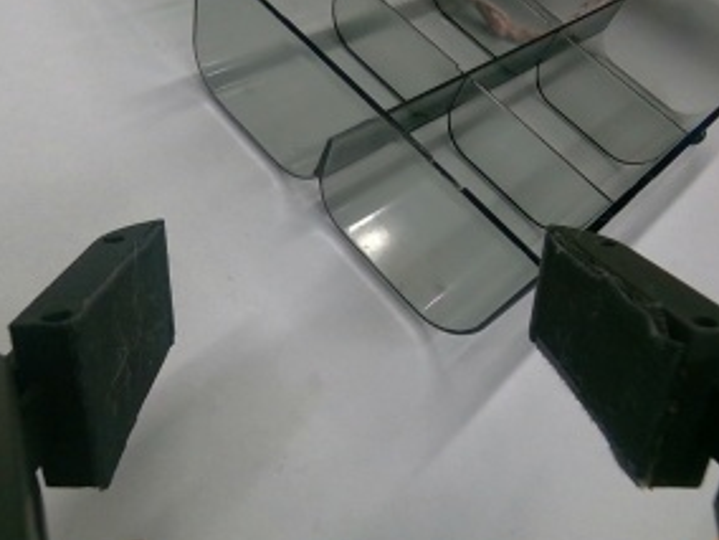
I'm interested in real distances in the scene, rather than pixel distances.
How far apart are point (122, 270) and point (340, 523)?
0.249 ft

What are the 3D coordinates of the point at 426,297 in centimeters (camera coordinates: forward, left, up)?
(15.9, -1.9, -0.8)

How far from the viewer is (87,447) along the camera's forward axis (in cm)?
7.1

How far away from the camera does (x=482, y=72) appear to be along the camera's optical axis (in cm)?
19.0

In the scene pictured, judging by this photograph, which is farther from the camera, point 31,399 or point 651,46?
point 651,46

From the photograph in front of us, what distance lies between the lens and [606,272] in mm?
87

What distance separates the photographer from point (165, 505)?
0.111 meters

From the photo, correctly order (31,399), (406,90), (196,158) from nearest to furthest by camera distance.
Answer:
(31,399), (196,158), (406,90)

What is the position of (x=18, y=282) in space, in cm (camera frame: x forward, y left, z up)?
(12.5, 8.1, -0.3)

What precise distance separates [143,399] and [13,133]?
101 millimetres

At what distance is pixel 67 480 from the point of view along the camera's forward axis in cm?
7.2

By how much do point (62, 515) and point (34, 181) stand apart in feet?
0.280

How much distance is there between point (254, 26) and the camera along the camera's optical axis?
14.1cm

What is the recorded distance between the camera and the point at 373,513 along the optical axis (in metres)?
0.125

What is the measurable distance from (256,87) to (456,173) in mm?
74

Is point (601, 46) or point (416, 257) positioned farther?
point (601, 46)

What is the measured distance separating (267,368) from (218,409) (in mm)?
15

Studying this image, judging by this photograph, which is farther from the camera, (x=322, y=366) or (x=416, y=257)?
(x=416, y=257)

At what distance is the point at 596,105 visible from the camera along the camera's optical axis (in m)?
0.238

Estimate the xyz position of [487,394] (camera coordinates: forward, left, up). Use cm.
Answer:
(15.1, -3.4, -3.4)

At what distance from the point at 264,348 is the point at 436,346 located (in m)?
0.048

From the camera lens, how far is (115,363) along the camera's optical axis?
78 millimetres

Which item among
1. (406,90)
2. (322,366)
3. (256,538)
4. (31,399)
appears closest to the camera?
(31,399)
